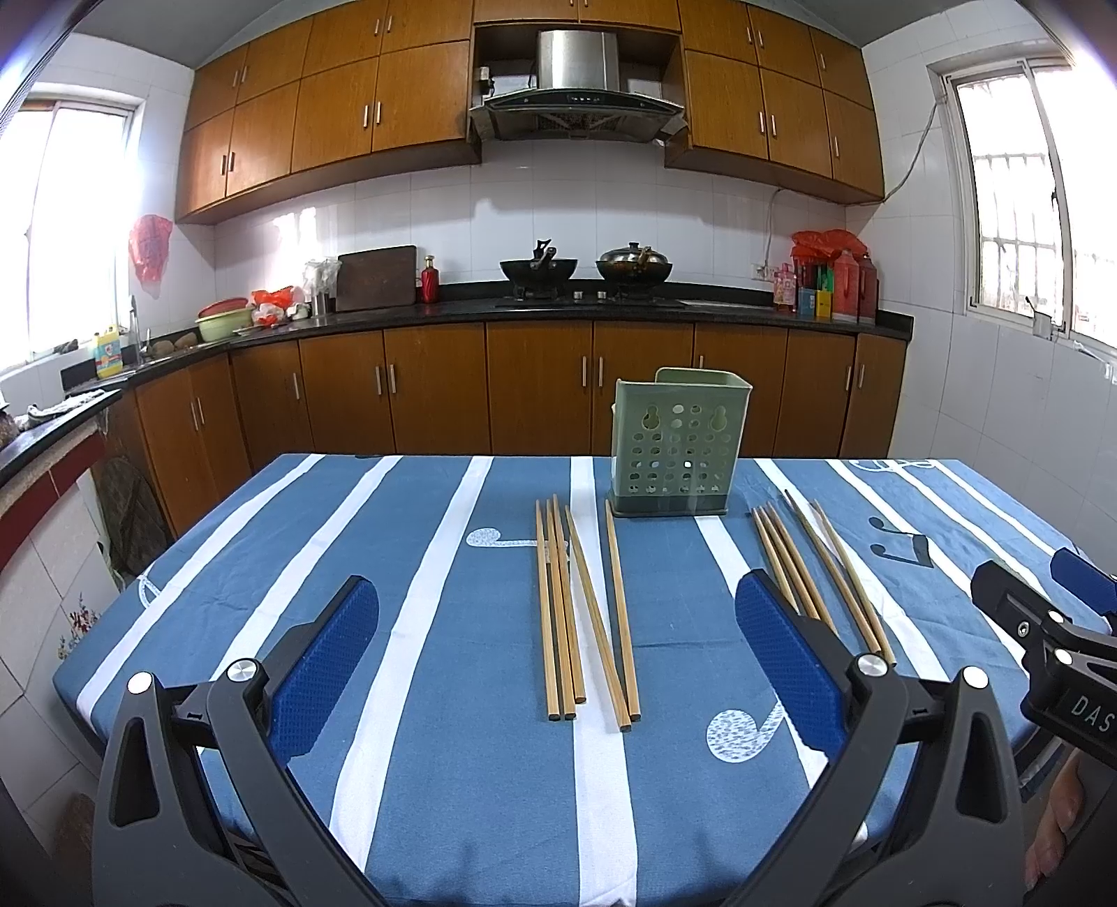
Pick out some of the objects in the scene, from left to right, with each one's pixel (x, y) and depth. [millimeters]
1. wooden cabinet: [268, 377]; 1454 mm
2. wooden cabinet: [345, 377]; 1481 mm
3. wooden cabinet: [437, 381]; 1512 mm
4. wooden cabinet: [539, 374]; 1523 mm
5. wooden chopstick: [567, 706]; 224 mm
6. wooden chopstick: [620, 709]; 220 mm
7. wooden cabinet: [627, 351]; 1507 mm
8. wooden cabinet: [757, 355]; 1524 mm
9. wooden cabinet: [818, 368]; 1547 mm
10. wooden cabinet: [877, 375]; 1559 mm

